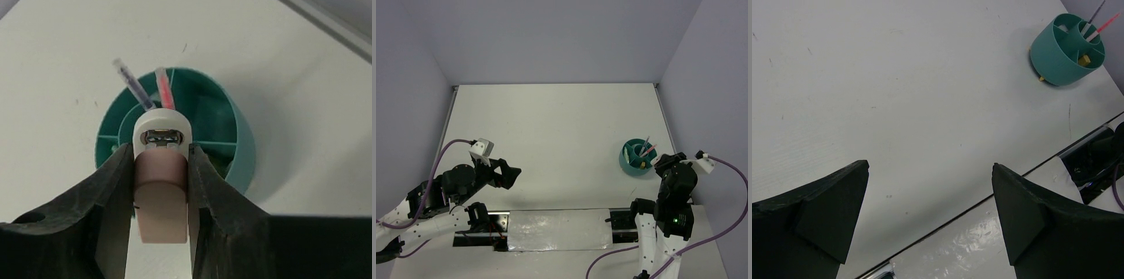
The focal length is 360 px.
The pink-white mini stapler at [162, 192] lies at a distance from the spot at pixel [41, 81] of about 19 inches.
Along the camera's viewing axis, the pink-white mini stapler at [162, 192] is 5 inches out.
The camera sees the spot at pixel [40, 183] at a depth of 20 inches.
